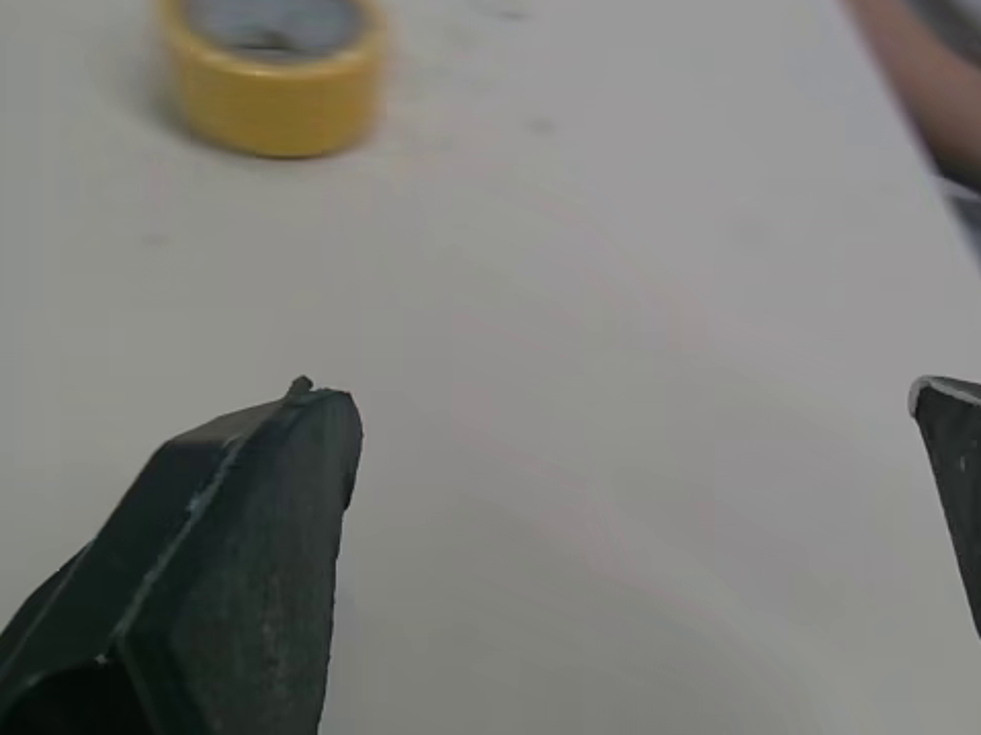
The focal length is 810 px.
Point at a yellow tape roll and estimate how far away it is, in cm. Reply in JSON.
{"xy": [277, 44], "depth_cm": 18.0}
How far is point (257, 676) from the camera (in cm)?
6.6
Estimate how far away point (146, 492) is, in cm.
6.5
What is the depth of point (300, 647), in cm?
7.9
